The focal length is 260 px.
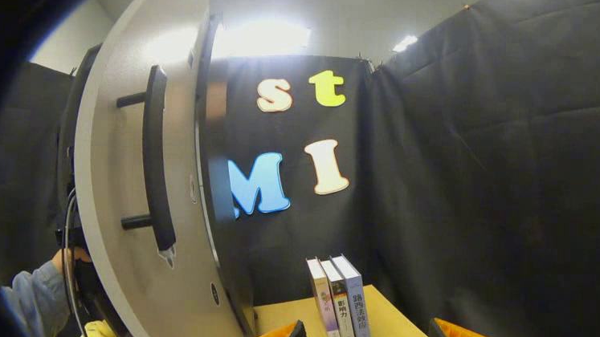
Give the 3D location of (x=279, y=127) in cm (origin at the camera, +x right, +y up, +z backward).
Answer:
(-10.4, 23.0, -125.7)

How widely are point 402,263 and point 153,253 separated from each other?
1.012 meters

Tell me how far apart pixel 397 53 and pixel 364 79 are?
11.75 inches

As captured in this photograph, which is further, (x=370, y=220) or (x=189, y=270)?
(x=370, y=220)

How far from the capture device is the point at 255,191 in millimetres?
1125

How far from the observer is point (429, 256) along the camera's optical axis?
32.62 inches

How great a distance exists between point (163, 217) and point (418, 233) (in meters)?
0.967

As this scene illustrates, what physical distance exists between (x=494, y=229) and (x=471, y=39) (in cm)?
77.0

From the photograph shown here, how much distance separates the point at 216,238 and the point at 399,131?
37.95 inches

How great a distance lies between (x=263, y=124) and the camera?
125.1 centimetres

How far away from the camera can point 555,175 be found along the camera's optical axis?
394 millimetres

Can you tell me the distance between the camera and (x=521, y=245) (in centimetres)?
46.8

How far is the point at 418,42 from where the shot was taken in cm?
100.3

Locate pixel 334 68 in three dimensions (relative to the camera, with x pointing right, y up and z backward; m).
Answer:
(0.171, 0.694, -1.460)

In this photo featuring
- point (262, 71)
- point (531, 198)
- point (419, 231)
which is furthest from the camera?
point (262, 71)

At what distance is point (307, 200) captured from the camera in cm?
114.5

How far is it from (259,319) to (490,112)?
0.986 metres

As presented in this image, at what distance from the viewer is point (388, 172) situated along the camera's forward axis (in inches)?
43.95

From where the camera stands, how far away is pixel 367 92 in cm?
138.2

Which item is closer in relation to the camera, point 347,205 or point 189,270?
point 189,270

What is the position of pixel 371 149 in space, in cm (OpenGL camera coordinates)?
(34.6, 11.1, -123.4)

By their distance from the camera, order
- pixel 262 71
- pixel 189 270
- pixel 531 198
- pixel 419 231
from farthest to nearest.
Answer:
pixel 262 71, pixel 419 231, pixel 531 198, pixel 189 270
